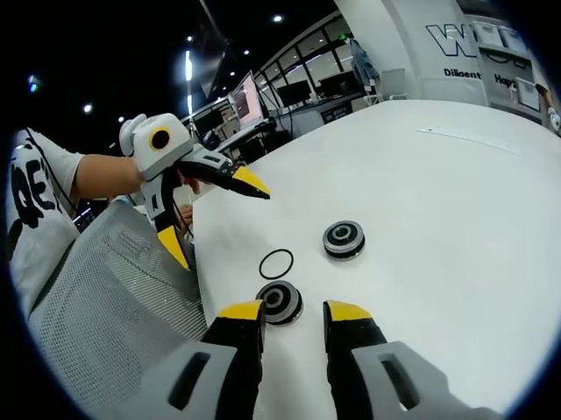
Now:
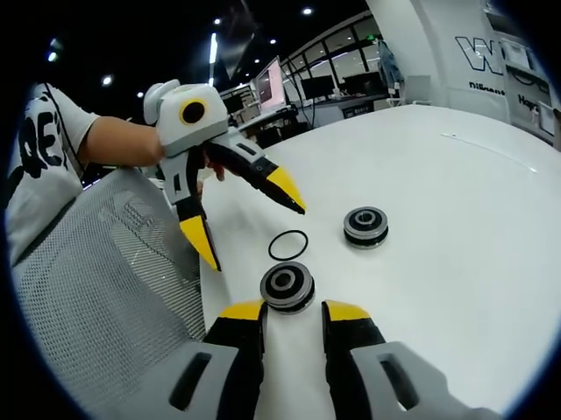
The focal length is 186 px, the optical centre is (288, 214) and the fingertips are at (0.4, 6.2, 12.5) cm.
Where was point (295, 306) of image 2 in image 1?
[285, 319]
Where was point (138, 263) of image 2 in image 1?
[138, 290]
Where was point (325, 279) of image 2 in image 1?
[312, 291]
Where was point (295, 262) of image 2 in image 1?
[283, 281]
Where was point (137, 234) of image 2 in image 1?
[134, 264]
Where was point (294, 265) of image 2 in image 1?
[281, 284]
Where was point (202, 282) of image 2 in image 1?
[203, 301]
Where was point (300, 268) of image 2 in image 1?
[287, 286]
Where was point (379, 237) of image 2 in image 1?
[357, 248]
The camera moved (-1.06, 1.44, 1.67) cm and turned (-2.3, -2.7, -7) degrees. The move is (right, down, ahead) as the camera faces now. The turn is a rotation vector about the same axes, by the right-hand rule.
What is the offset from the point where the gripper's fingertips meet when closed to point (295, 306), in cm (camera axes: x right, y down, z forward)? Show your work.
Same point in image 1: (285, 319)
Lens distortion: too large to triangulate
Depth by eye ≈ 12.1 cm
Right of the camera ≈ 0.5 cm
Down from the camera ≈ 6.5 cm
Offset = (right, down, depth) - fingertips = (0.5, 6.5, 12.1) - (0.4, 6.2, 12.5) = (0.1, 0.3, -0.4) cm
Between the fingers? yes
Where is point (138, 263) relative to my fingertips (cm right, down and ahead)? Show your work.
Same point in image 1: (138, 290)
Lens distortion: too large to triangulate
Depth by eye ≈ 15.8 cm
Right of the camera ≈ -17.5 cm
Down from the camera ≈ 5.7 cm
Offset = (right, down, depth) - fingertips = (-17.5, 5.7, 15.8) - (0.4, 6.2, 12.5) = (-17.9, -0.5, 3.3) cm
Between the fingers? no
